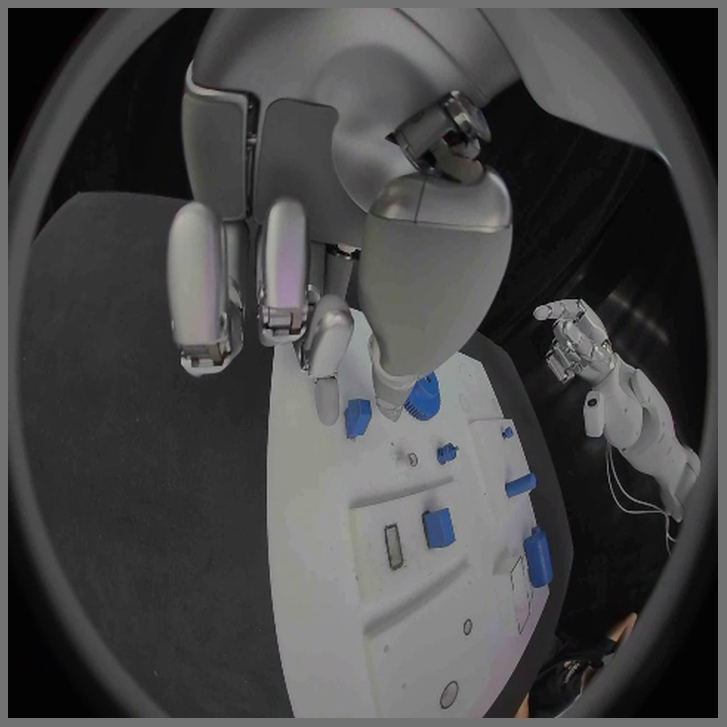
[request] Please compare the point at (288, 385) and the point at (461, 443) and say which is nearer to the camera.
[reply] the point at (288, 385)
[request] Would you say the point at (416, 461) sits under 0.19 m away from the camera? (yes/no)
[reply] yes
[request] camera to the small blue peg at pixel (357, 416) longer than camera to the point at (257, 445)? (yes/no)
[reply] yes
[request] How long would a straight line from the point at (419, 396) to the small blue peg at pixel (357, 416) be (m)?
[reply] 0.080 m
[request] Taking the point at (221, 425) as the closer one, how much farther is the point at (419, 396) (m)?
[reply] 0.082 m
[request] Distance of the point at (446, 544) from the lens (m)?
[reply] 0.110 m
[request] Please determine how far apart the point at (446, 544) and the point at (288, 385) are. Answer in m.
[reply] 0.144 m
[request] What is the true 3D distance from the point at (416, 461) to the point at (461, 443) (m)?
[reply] 0.098 m
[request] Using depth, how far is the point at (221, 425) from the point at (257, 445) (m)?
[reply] 0.025 m
